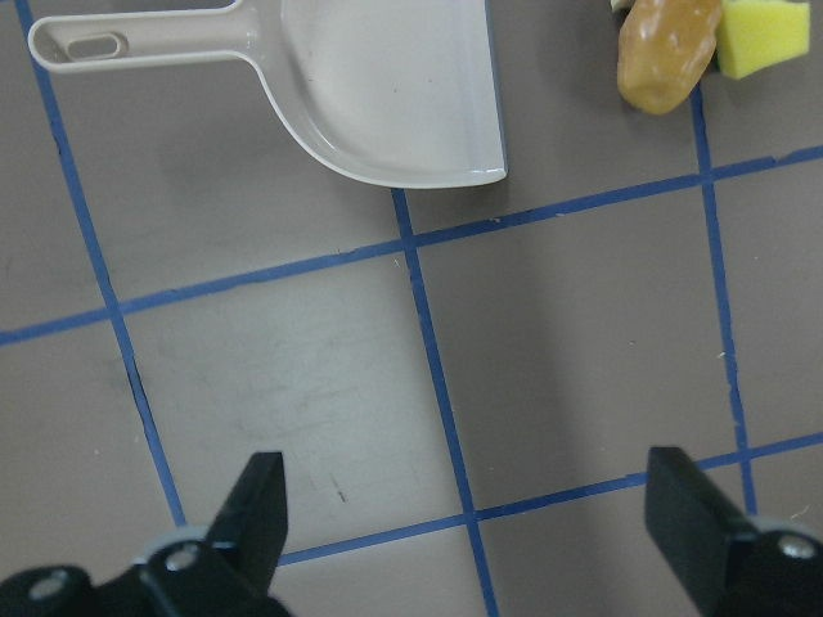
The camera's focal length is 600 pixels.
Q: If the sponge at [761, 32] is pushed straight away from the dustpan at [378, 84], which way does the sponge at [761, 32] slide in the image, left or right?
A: Right
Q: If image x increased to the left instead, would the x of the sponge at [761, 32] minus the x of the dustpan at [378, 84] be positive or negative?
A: Negative
